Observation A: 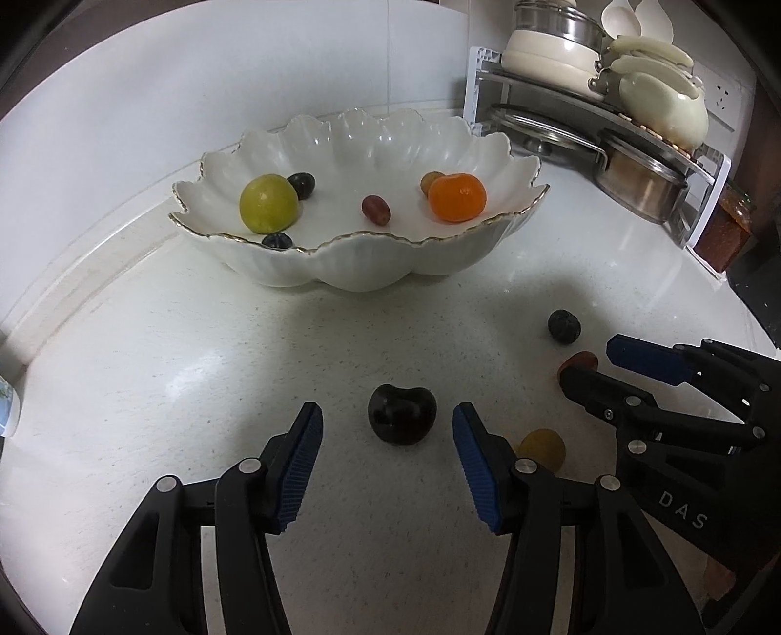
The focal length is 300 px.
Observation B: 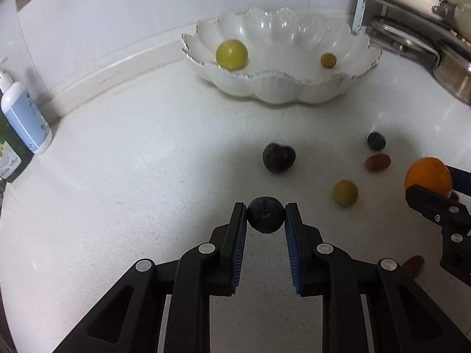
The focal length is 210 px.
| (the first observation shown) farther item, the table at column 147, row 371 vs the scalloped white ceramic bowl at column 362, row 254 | The table |
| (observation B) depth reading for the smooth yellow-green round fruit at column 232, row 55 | 27.5 cm |
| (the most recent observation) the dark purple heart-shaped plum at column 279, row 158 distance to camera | 18.5 cm |
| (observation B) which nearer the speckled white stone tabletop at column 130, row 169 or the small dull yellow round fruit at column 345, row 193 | The small dull yellow round fruit |
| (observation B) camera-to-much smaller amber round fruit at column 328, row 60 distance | 30.0 cm |
